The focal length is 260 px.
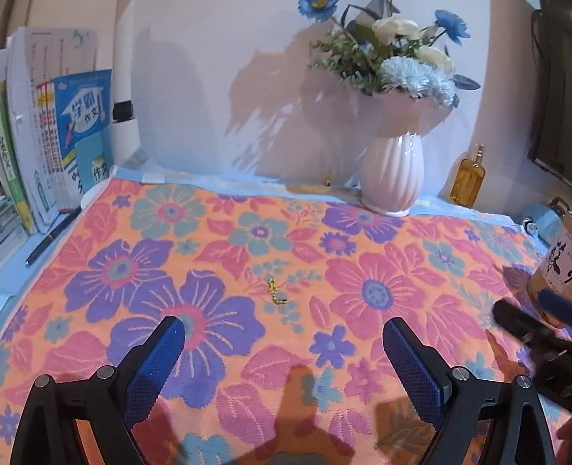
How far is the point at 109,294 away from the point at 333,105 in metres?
0.393

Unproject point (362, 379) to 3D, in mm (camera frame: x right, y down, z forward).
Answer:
(51, 97, 145)

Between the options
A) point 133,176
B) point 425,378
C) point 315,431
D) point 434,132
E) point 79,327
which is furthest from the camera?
point 434,132

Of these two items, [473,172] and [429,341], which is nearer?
[429,341]

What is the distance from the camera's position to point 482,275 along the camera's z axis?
9.69 inches

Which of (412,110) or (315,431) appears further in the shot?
(412,110)

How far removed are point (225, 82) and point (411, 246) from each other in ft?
1.175

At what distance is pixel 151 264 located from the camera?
21.6 centimetres

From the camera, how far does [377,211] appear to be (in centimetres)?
34.2

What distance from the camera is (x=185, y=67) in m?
0.327

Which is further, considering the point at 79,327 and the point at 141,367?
the point at 79,327

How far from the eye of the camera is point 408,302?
0.206 meters

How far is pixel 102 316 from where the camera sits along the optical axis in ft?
0.516

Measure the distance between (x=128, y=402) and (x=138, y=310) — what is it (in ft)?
0.447

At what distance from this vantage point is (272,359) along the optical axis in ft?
0.507

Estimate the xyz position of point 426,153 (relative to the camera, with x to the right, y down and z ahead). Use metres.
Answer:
(0.261, -0.150, 0.411)

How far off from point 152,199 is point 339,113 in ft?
1.011

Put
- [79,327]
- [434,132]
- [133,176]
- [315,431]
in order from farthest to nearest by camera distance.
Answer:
[434,132] > [133,176] > [79,327] > [315,431]

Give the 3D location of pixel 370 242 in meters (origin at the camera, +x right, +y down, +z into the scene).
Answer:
(0.096, 0.010, 0.279)

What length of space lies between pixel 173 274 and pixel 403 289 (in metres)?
0.211

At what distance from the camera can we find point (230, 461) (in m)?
0.093

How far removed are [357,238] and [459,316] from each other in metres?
0.143

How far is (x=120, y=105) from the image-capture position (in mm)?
290
